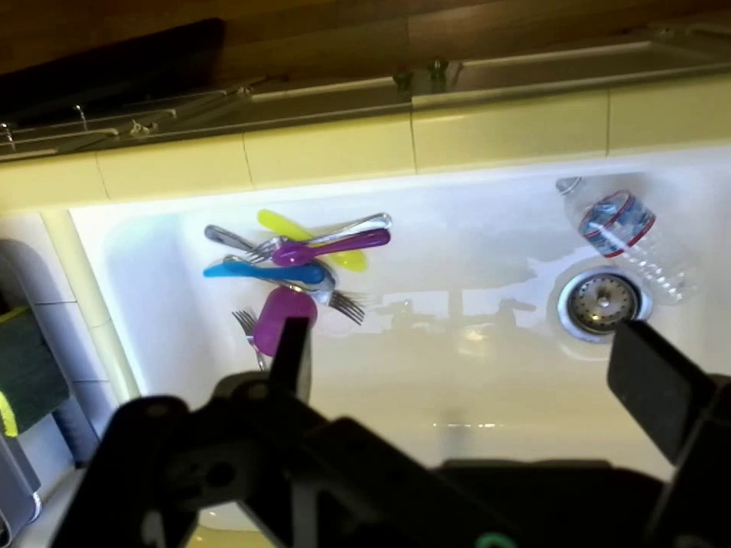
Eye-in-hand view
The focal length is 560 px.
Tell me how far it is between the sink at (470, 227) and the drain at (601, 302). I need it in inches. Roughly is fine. Roughly 7 inches.
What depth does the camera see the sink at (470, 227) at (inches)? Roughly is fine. Roughly 27 inches.
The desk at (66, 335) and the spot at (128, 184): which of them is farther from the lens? Probably the desk at (66, 335).
